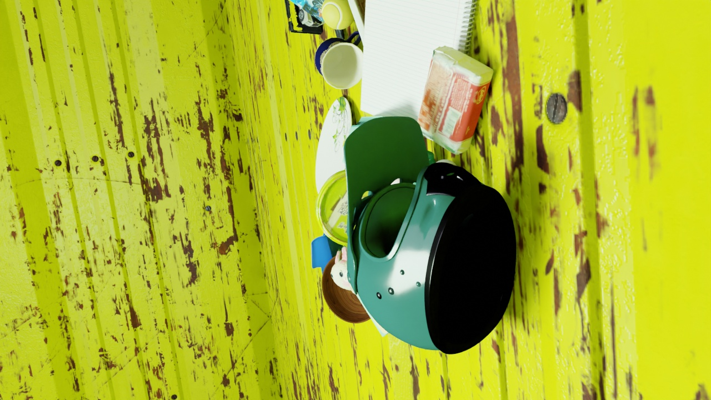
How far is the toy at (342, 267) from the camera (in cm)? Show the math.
Opposite edges: (343, 246), (351, 292)
Physical size ≈ 8.4 cm
Size in pixels = sqrt((351 - 343)^2 + (292 - 246)^2) = 47 px
Focal length ≈ 510 px
Depth = focal length * physical size / size in pixels = 510 * 8.4 / 47 = 91.1 cm
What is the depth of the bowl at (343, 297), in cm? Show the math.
Opposite edges: (328, 262), (361, 322)
Physical size ≈ 14.6 cm
Size in pixels = sqrt((361 - 328)^2 + (322 - 262)^2) = 68 px
Depth = focal length * physical size / size in pixels = 510 * 14.6 / 68 = 109.5 cm
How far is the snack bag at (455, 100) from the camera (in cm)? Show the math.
Opposite edges: (466, 54), (437, 144)
Physical size ≈ 11.7 cm
Size in pixels = sqrt((466 - 437)^2 + (144 - 54)^2) = 95 px
Depth = focal length * physical size / size in pixels = 510 * 11.7 / 95 = 62.8 cm
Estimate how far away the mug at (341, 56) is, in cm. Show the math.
Opposite edges: (338, 37), (339, 89)
Physical size ≈ 10.0 cm
Size in pixels = sqrt((339 - 338)^2 + (89 - 37)^2) = 52 px
Depth = focal length * physical size / size in pixels = 510 * 10.0 / 52 = 98.1 cm
